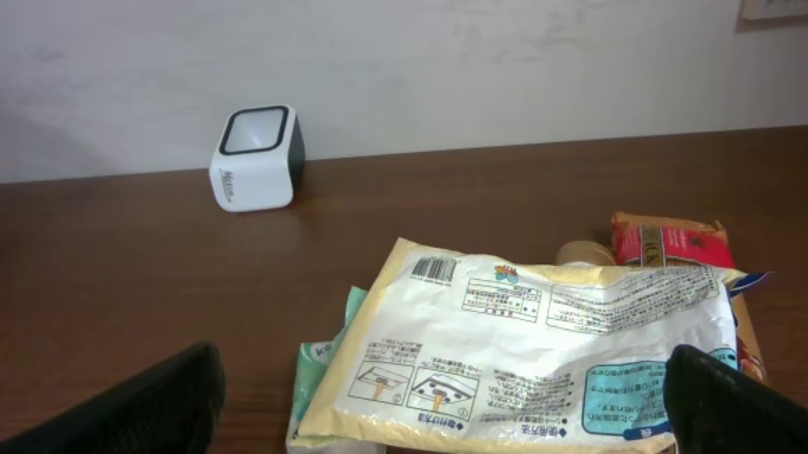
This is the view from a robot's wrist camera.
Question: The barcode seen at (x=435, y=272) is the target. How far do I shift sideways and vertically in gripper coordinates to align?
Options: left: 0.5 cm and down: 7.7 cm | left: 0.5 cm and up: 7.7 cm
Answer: left: 0.5 cm and down: 7.7 cm

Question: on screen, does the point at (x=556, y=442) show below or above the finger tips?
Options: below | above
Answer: below

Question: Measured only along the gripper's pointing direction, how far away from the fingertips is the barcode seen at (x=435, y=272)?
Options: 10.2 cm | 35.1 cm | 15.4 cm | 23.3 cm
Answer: 15.4 cm

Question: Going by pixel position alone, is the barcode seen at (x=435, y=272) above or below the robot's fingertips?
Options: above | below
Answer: above

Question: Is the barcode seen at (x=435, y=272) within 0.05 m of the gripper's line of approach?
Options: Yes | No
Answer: No

